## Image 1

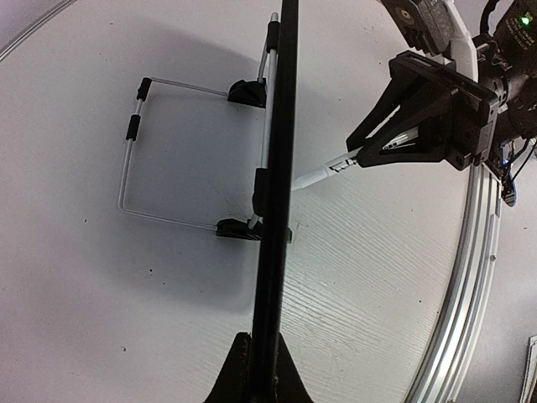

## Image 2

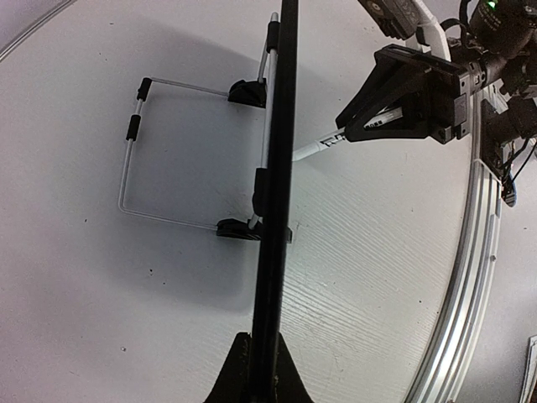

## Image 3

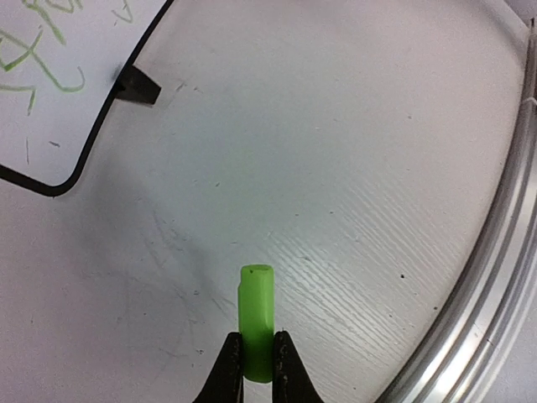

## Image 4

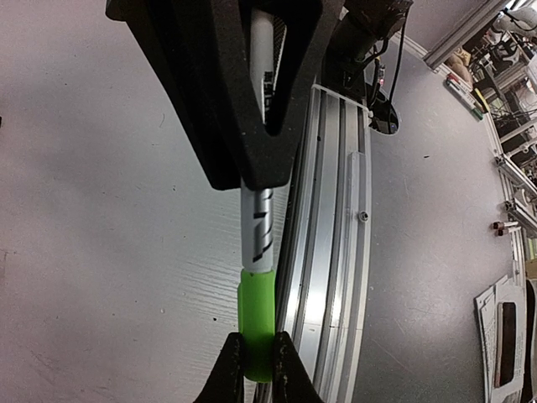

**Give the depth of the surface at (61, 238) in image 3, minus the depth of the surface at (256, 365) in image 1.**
9.3cm.

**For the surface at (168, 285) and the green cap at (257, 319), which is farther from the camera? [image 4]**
The surface at (168, 285).

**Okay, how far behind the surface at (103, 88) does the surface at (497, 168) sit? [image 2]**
Around 14.5cm.

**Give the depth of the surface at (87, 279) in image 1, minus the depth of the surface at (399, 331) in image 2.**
-7.0cm.

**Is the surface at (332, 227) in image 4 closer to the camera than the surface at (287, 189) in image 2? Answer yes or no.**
No.

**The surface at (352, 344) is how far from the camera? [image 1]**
Around 27.7cm.

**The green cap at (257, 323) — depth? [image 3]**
Around 8.5cm.

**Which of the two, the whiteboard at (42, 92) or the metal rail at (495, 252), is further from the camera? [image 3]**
The metal rail.

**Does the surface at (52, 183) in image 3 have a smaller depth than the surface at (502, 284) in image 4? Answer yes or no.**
Yes.

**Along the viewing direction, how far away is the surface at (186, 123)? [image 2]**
Around 29.8cm.

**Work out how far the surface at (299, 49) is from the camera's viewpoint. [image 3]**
Around 20.0cm.

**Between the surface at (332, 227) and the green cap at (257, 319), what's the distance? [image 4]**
Around 21.9cm.

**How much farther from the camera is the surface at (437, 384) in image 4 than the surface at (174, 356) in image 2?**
3.8cm.

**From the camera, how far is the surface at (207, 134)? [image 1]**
Around 30.1cm.

